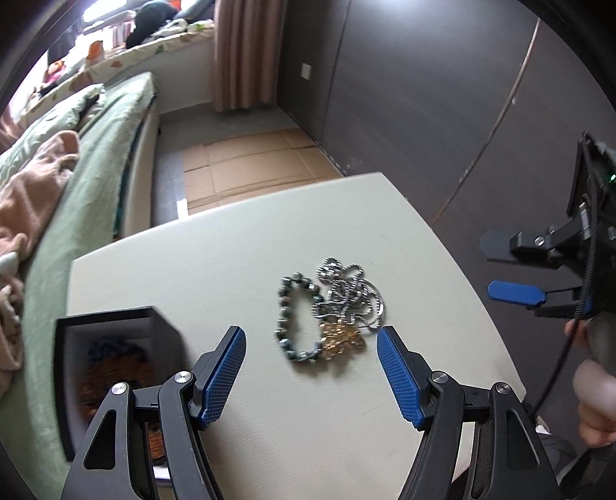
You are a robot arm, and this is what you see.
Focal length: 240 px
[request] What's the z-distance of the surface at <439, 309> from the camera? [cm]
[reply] about 21.1 centimeters
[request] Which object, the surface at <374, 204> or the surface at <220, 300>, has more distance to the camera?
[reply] the surface at <374, 204>
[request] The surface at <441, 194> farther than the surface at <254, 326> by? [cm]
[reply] about 39.3 centimeters
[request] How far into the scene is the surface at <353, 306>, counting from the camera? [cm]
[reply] about 20.4 centimeters
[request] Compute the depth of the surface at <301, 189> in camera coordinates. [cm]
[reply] about 27.4 centimeters
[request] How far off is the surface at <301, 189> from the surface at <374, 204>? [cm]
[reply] about 9.1 centimeters
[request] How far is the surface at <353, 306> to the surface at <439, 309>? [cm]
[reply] about 9.2 centimeters
